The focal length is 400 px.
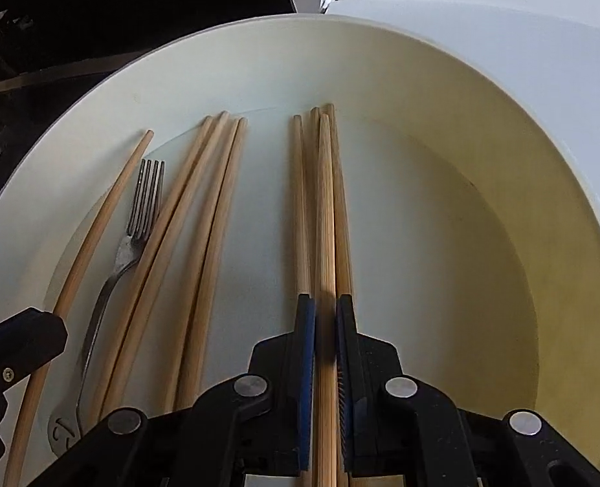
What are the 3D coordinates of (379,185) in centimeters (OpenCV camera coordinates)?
(3.7, -2.6, 17.9)

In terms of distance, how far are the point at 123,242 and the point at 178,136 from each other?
0.073 metres

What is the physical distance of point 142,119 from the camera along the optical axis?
0.213m

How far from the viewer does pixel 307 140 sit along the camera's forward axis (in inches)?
7.80

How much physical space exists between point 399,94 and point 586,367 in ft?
0.448

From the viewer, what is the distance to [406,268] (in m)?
0.161

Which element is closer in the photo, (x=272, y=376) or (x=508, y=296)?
(x=272, y=376)

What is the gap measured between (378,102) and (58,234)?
0.659ft

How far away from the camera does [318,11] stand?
280 mm

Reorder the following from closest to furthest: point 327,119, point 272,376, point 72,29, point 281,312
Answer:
1. point 272,376
2. point 281,312
3. point 327,119
4. point 72,29

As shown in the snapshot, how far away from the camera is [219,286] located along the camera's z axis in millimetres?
181

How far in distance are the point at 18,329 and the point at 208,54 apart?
6.28 inches

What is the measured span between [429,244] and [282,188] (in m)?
0.075

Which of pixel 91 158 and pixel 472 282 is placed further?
pixel 91 158

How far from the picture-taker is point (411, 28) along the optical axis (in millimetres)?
256

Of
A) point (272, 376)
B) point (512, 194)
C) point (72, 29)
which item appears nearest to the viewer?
point (272, 376)

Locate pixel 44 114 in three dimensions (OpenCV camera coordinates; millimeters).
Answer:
(-283, -135, 356)

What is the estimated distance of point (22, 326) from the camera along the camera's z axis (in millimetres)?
126

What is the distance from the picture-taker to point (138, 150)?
0.218 metres

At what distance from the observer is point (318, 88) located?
19.5 cm

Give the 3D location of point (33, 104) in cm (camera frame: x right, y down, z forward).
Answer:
(-32.4, -15.9, 37.9)

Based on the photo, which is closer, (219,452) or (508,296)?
(219,452)

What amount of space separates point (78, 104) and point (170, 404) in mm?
163
